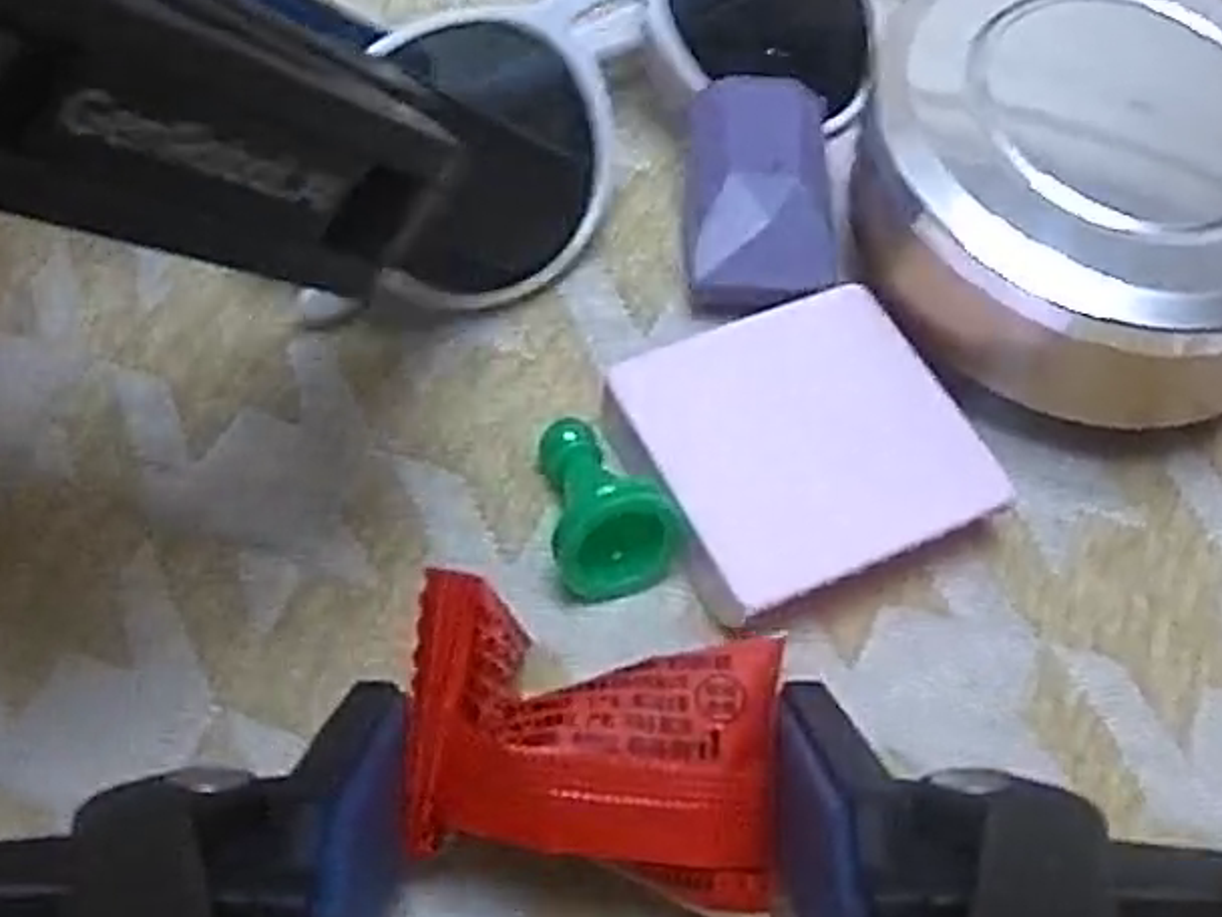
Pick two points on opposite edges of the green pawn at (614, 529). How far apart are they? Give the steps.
Actual size ~ 2.3 cm
Endpoints: (598, 429), (625, 598)
Apparent size = sqrt((625 - 598)**2 + (598 - 429)**2) = 171 px
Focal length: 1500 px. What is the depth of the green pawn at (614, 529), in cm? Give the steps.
Distance from the camera = focal length * actual size / apparent size = 1500 * 2.3 / 171 = 20.2 cm
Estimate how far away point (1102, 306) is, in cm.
19.0
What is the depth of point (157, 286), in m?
0.223
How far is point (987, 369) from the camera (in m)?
0.202
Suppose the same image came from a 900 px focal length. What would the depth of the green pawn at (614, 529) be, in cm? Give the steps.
Distance from the camera = focal length * actual size / apparent size = 900 * 2.3 / 171 = 12.1 cm
